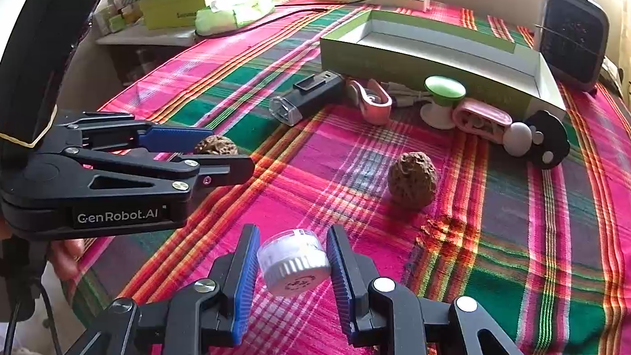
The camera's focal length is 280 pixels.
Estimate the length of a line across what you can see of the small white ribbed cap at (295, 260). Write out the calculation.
Real span ≈ 2.5 cm
Edges: (263, 276), (322, 248)
Span in the image = √((322 - 263)² + (276 - 248)²) = 65 px
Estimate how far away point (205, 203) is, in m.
0.171
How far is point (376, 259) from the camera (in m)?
0.129
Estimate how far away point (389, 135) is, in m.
0.195
